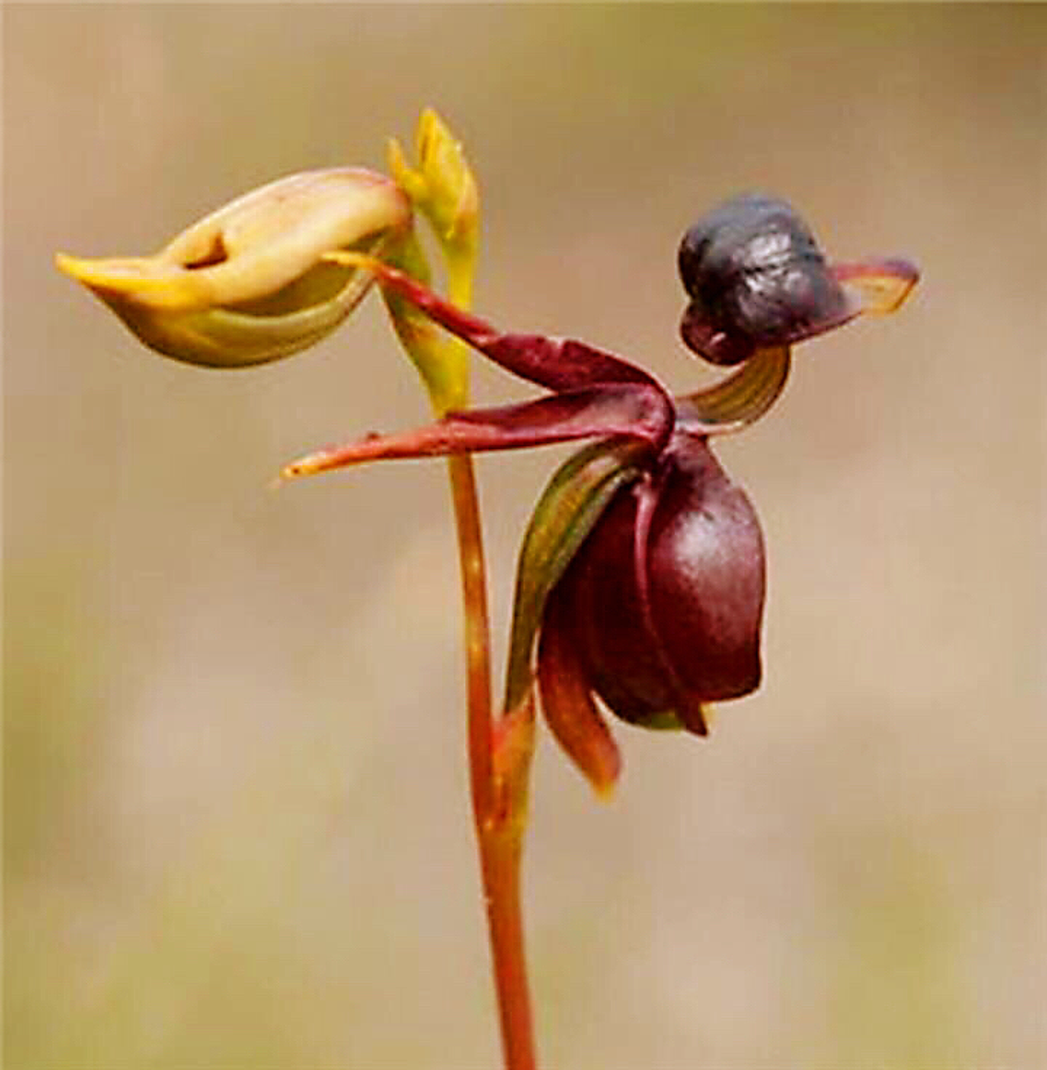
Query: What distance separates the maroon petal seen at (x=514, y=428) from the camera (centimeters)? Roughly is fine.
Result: 13 centimetres
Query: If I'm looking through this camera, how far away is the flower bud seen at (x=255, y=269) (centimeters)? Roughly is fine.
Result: 13 centimetres
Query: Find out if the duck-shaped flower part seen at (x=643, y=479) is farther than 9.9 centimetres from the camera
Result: yes
